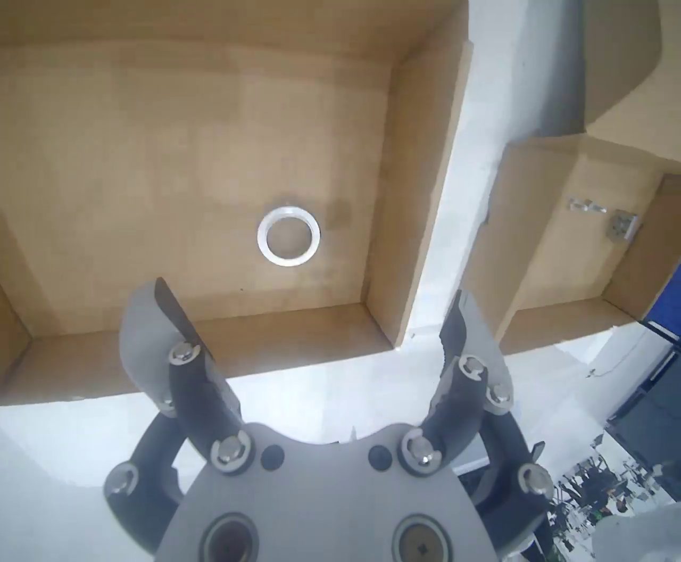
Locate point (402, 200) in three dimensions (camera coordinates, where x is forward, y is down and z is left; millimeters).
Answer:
(184, -59, -53)

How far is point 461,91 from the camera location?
128 millimetres

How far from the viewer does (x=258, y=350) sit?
21.0cm

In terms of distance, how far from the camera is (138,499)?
0.062 meters

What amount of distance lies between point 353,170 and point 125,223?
172mm

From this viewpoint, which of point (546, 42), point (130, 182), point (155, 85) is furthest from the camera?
point (546, 42)

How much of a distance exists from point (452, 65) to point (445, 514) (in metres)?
0.182

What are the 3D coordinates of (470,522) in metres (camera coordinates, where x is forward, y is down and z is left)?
(0.048, 0.049, -0.028)

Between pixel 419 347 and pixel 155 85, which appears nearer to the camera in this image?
pixel 155 85

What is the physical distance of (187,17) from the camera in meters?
0.121

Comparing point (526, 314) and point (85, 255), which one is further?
point (526, 314)

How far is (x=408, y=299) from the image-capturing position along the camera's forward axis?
191 mm

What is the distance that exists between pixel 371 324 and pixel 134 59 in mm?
253

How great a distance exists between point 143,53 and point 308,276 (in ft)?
0.608

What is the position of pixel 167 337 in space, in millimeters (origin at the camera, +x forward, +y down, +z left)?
(90, 20, 59)

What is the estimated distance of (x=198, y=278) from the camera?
8.24 inches

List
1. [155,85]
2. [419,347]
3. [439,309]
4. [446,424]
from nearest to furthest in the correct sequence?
1. [446,424]
2. [155,85]
3. [439,309]
4. [419,347]

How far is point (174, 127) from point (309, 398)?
309mm

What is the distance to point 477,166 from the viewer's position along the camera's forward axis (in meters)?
0.226

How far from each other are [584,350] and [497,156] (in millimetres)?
524

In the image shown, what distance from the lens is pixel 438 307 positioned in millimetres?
306

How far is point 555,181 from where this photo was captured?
184mm

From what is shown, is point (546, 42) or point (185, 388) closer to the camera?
point (185, 388)
